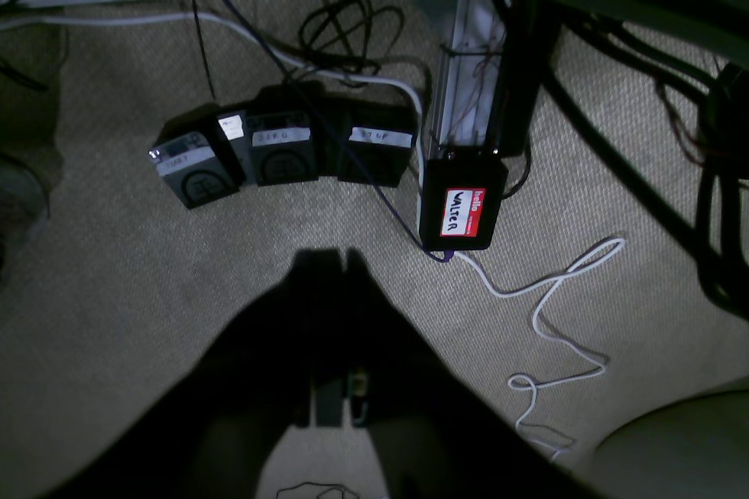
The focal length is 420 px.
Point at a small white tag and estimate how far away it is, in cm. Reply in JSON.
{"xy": [364, 134], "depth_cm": 48.7}
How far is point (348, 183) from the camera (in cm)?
54.7
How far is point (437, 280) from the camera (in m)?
0.641
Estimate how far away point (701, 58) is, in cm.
44.0
